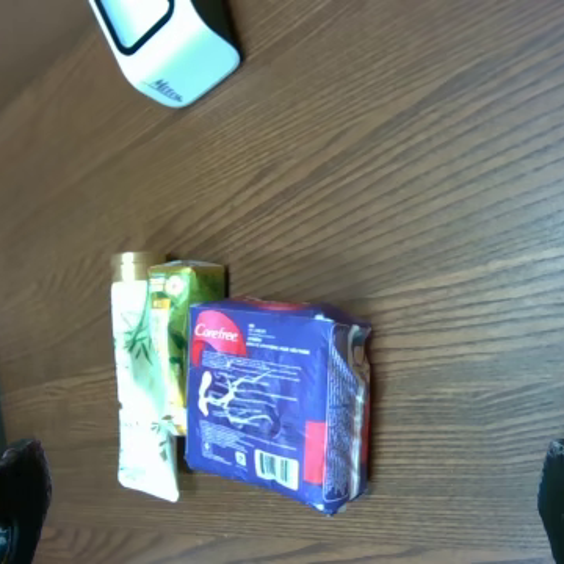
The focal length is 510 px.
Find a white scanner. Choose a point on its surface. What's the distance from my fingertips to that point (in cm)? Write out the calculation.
Where the fingertips would meet: at (290, 466), depth: about 9.5 cm
White scanner: at (168, 36), depth: about 38.9 cm
Forward = object depth - fingertip depth = 38.9 - 9.5 = 29.4 cm
Right of the fingertips: about -9.4 cm
Down from the fingertips: about -22.2 cm
Distance = sqrt(forward^2 + right^2 + down^2) = sqrt(29.4^2 + (-9.4)^2 + (-22.2)^2) = 38.0 cm
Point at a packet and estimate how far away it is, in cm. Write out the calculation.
Position in the image: (276, 436)
Edges: (274, 490), (283, 305)
Size in pixels = sqrt((283 - 274)^2 + (490 - 305)^2) = 185 px
Actual size: about 11.5 cm
Depth = focal length * actual size / size in pixels = 510 * 11.5 / 185 = 31.7 cm
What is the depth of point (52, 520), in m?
0.575
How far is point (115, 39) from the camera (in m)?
0.415
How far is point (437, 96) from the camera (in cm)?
32.3
